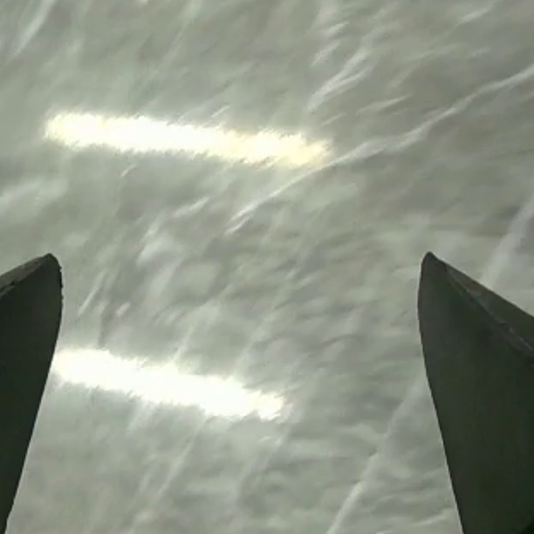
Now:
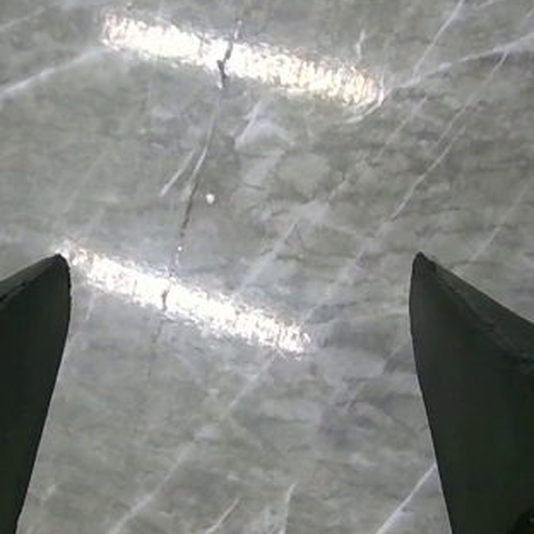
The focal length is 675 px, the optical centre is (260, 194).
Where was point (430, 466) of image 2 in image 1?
[337, 518]
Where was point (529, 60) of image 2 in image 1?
[366, 165]
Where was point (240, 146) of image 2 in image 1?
[142, 261]
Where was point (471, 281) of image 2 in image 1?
[345, 354]
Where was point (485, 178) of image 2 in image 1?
[344, 266]
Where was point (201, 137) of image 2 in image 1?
[109, 258]
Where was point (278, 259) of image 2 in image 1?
[185, 355]
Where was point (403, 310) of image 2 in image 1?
[295, 385]
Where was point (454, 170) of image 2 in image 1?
[319, 262]
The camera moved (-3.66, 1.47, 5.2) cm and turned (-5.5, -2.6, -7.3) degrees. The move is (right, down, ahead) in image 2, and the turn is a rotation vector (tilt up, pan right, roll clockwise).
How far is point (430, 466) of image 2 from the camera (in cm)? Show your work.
In image 1: (337, 518)
Lens distortion: small
Without the rotation = (337, 518) rotated by (5.5, 2.6, 7.3) degrees = (328, 452)
Shift in x = 328 - 430 = -102 px
Pixels from centre = 328 - 260 = 68 px
Depth = (focal length * move right - pixels from centre * move ahead) / shift = (675 * (-3.66) - 68 * 5.2) / (-102) = (-2470.5 - 353.6) / (-102) = -2824.1 / (-102) = 27.7 cm
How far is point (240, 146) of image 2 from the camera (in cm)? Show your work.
In image 1: (142, 261)
Lens distortion: small
Without the rotation = (142, 261) rotated by (5.5, 2.6, 7.3) degrees = (170, 183)
Shift in x = 170 - 240 = -70 px
Pixels from centre = 170 - 260 = -90 px
Depth = (focal length * move right - pixels from centre * move ahead) / shift = (675 * (-3.66) - (-90) * 5.2) / (-70) = (-2470.5 - (-468)) / (-70) = -2002.5 / (-70) = 28.6 cm
